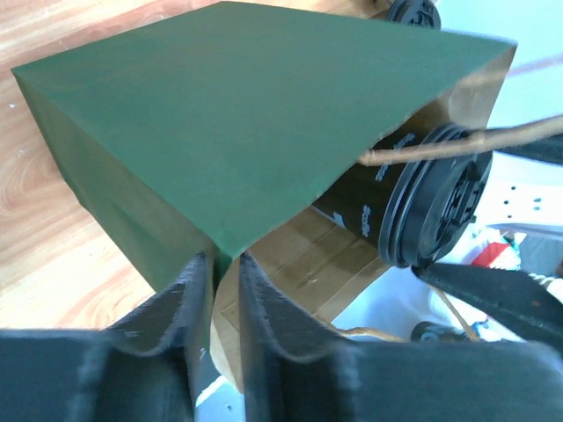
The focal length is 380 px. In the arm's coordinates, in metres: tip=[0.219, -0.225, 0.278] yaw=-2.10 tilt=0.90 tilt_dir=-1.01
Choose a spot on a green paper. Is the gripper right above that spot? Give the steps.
Green paper: at (209, 113)
Going straight down, the gripper lands at: (85, 201)
Offset right in the picture ~ 0.019 m
Offset up in the picture ~ 0.062 m
Picture right, in the arm's axes = (cos(yaw), sin(yaw)) = (cos(-2.10), sin(-2.10)) = (-0.505, -0.863)
Picture up, in the arm's axes = (-sin(yaw), cos(yaw)) = (0.863, -0.505)
Move = offset right * picture right + offset up * picture up = 0.019 * (-0.505, -0.863) + 0.062 * (0.863, -0.505) = (0.044, -0.048) m
Goal = tip + move = (0.219, -0.225) + (0.044, -0.048) = (0.263, -0.273) m
Distance to move = sqrt(0.044**2 + (-0.048)**2) = 0.065 m
Lined up (within 0.02 m)? 0.065 >= 0.02, so no
